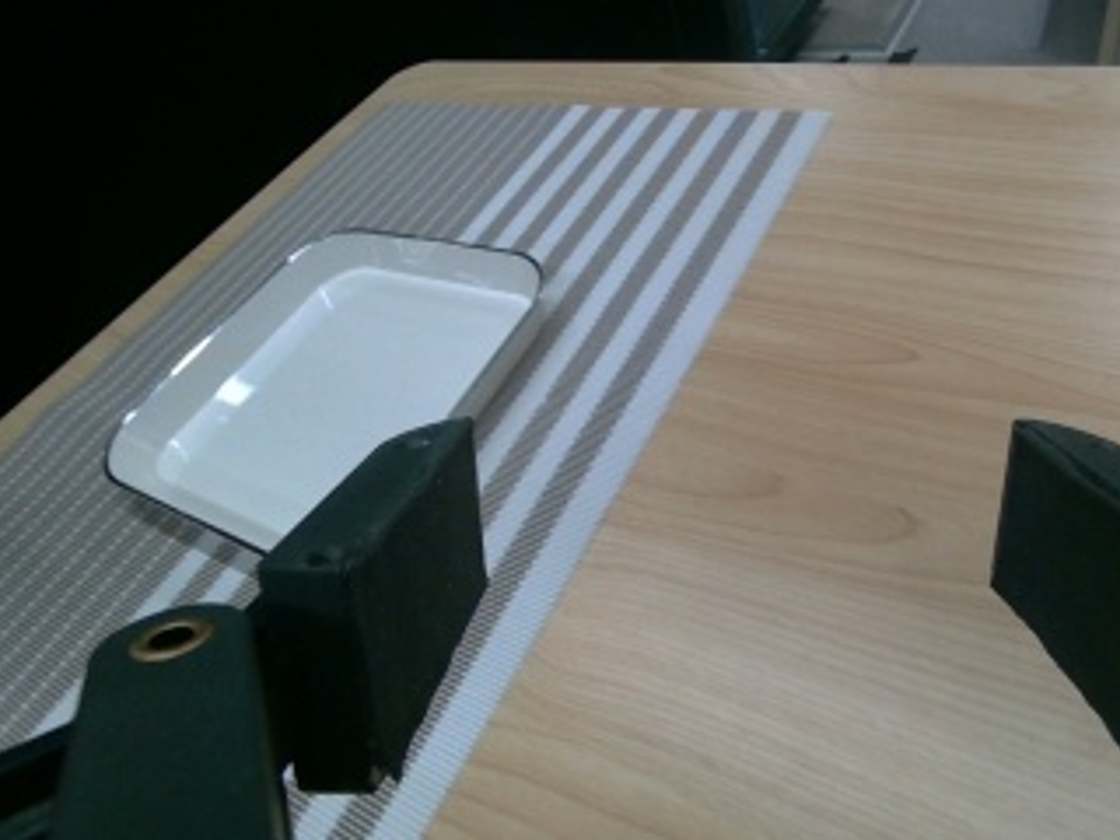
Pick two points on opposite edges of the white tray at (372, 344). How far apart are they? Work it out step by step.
Real span ≈ 15.7 cm
Opposite edges: (190, 514), (475, 250)
Span in pixels = sqrt((475 - 190)^2 + (514 - 250)^2) = 388 px
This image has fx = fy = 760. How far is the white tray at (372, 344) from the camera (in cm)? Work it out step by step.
Distance from the camera = focal length * real span / span in pixels = 760 * 15.7 / 388 = 30.8 cm
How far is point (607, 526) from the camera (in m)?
0.243
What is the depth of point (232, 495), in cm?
29.7
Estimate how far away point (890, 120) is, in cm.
34.2
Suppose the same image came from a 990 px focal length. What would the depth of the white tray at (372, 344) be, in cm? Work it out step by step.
Distance from the camera = focal length * real span / span in pixels = 990 * 15.7 / 388 = 40.1 cm
